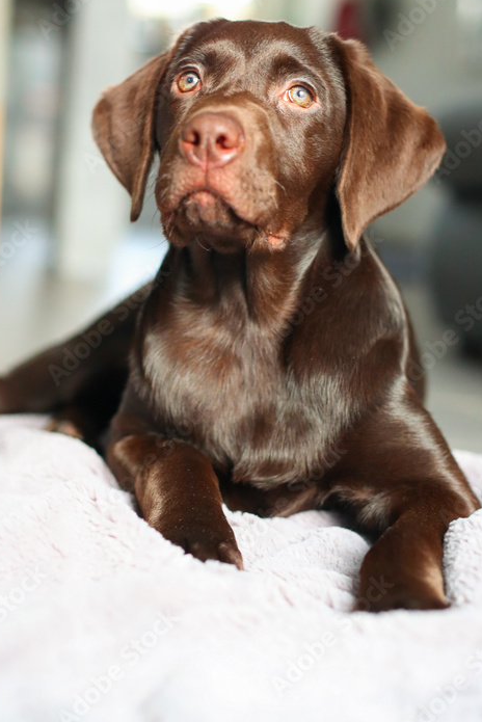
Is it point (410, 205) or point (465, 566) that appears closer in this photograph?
point (465, 566)

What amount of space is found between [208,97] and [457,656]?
2.96 ft

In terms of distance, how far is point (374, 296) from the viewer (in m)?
1.61

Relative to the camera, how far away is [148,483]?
1394mm

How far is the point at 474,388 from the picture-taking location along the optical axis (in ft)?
10.6

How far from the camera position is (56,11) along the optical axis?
21.0 ft

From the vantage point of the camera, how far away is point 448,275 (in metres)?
3.87

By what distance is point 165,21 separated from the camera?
11174mm

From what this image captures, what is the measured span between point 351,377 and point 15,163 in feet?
29.8

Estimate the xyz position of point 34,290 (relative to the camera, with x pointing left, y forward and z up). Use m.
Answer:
(1.10, 4.85, 0.38)

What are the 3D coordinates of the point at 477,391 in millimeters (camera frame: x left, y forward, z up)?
(-807, 3193, -102)

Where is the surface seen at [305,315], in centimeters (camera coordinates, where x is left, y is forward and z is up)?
(-11, 158, 8)

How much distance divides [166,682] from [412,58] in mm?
8288

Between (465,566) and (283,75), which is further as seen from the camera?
(283,75)

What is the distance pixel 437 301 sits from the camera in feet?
13.2

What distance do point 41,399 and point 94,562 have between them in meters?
1.08

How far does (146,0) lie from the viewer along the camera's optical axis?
37.1ft

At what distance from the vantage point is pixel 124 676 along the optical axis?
3.33ft

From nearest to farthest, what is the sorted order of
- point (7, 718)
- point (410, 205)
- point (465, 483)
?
point (7, 718)
point (465, 483)
point (410, 205)

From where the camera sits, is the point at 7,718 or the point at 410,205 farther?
the point at 410,205

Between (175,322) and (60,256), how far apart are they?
433 centimetres

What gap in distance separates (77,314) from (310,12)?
322 inches

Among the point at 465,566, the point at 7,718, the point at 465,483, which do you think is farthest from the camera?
the point at 465,483
